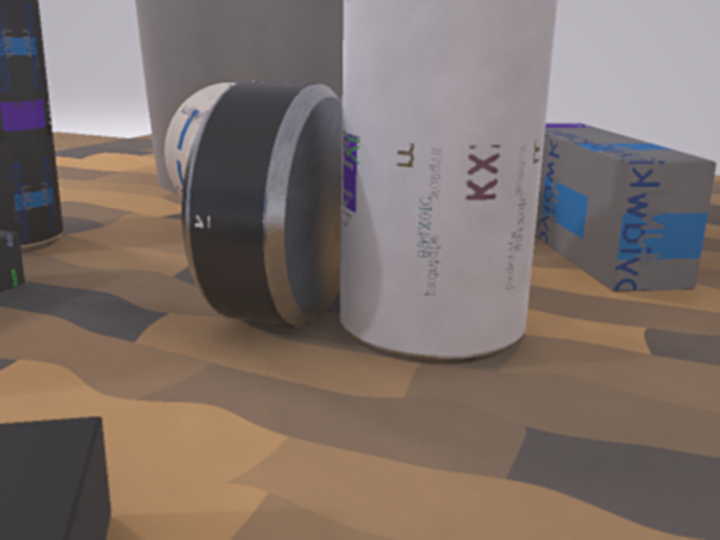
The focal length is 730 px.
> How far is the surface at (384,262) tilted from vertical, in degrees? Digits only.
0
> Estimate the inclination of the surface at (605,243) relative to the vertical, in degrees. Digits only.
0
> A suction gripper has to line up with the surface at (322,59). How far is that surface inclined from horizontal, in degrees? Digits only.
87
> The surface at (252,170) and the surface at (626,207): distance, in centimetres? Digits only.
15.9
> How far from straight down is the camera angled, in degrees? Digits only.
72
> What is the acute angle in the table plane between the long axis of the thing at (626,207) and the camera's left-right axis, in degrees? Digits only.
82
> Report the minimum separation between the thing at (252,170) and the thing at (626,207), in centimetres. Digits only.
10.6
